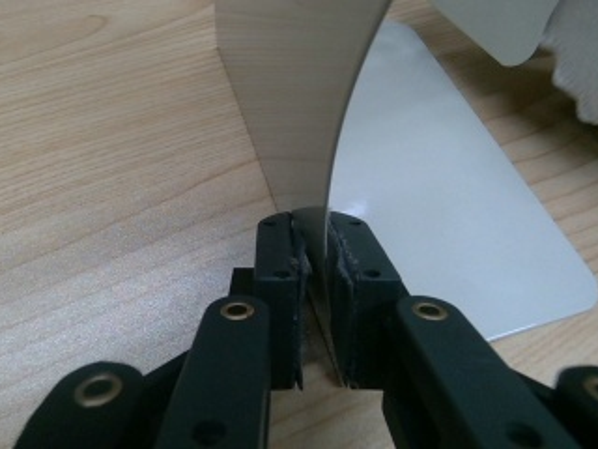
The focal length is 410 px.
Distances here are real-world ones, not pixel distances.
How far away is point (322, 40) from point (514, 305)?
9.5cm

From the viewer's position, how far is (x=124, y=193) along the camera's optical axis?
0.120 metres

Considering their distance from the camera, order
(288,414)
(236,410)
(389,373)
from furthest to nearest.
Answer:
(288,414), (389,373), (236,410)

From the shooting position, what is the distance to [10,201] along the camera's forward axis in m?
0.113

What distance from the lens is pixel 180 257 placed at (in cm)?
11.2

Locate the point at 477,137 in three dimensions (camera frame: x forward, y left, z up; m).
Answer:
(0.154, -0.065, 0.032)

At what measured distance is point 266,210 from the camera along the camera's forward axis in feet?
0.408

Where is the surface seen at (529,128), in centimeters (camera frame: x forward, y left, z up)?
(16.1, -8.8, 3.7)

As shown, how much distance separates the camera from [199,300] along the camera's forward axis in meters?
0.106

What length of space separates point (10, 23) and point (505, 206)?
19.9cm

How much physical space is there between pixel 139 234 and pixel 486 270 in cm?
10.3

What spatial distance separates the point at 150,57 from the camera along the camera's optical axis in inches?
6.06

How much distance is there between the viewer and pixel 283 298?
67 millimetres

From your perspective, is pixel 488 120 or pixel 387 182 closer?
pixel 387 182

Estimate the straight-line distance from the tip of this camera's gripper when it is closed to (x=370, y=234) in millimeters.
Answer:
29

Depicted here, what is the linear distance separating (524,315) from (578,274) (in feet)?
0.084

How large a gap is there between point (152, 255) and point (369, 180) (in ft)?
0.238

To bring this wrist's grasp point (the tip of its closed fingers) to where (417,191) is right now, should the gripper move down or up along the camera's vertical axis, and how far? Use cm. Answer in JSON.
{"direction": "up", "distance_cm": 1.8}

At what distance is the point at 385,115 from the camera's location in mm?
154

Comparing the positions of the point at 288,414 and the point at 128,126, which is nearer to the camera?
the point at 288,414

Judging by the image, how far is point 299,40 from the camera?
0.072 meters

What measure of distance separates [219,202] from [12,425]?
75 millimetres

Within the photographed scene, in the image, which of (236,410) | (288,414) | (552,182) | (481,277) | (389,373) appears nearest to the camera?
(236,410)

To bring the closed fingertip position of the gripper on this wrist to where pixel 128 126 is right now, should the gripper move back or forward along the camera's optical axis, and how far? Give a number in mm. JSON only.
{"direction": "forward", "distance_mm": 20}

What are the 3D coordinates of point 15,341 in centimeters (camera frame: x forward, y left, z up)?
(9.4, 6.9, -2.9)

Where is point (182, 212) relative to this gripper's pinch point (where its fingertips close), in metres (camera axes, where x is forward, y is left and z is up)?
(0.006, 0.036, 0.011)

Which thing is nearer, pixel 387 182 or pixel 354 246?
pixel 354 246
